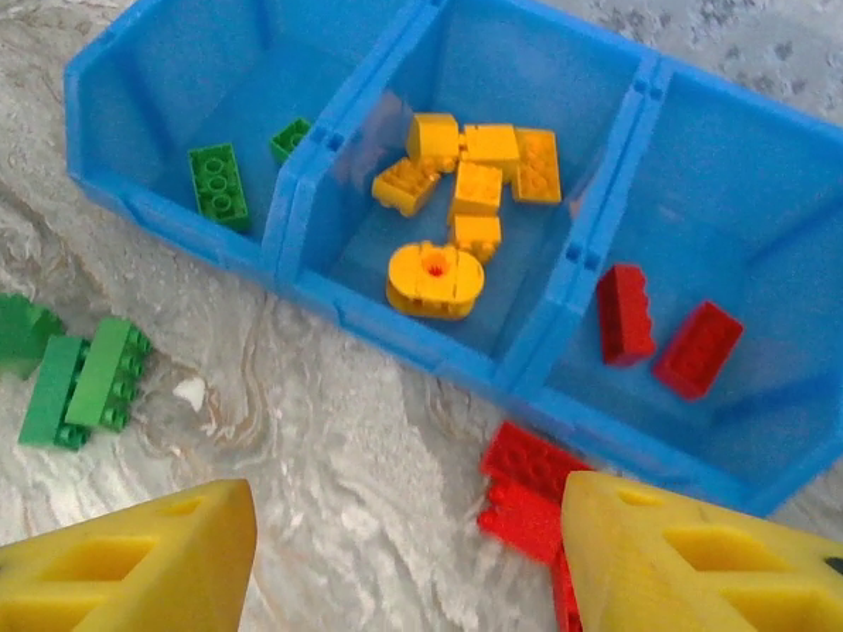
Input: Direction to move the red bricks at pixel x=529, y=484 so it's aligned with the gripper (right/left, image frame)?
Output: left
Input: In the image, is the yellow bricks at pixel x=466, y=187 down or up with respect to the red bricks at pixel x=529, y=484?
Output: up
Input: If the robot moves its gripper to the left, does the gripper head toward the yellow bricks at pixel x=466, y=187?
Output: no
